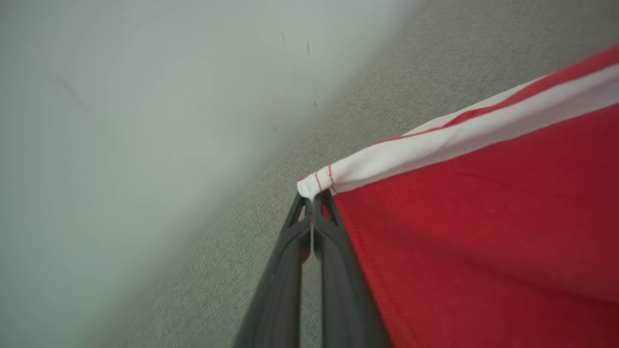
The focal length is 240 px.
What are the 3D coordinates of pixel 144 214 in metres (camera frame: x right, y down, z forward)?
(-0.198, 0.058, 0.282)

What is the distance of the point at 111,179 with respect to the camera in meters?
0.246

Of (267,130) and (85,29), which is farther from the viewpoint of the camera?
(267,130)

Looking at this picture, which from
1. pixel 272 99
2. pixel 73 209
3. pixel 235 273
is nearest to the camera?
pixel 235 273

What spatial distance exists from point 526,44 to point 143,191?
43.6 centimetres

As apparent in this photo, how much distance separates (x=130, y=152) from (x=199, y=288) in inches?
6.48

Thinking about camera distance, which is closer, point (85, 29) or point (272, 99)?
point (85, 29)

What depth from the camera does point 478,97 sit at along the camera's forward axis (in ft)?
0.652

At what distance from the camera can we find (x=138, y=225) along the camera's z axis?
28.2 cm

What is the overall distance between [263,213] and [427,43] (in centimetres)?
25.7

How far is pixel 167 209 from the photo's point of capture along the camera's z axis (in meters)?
0.299

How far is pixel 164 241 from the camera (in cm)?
31.3

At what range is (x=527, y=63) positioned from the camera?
7.98 inches

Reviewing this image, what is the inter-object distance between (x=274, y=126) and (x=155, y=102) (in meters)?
0.155

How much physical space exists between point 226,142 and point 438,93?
257 millimetres

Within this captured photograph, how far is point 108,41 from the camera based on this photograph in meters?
0.203

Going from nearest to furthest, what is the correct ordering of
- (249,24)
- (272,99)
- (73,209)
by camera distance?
(73,209) → (249,24) → (272,99)

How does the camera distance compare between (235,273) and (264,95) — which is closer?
(235,273)

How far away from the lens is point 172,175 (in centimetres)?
28.8

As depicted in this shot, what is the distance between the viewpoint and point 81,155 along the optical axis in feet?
0.725

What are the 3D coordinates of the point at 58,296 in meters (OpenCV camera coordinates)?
(-0.282, 0.147, 0.248)

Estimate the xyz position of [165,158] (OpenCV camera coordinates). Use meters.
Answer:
(-0.167, -0.010, 0.276)

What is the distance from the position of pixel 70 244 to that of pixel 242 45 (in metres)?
0.294
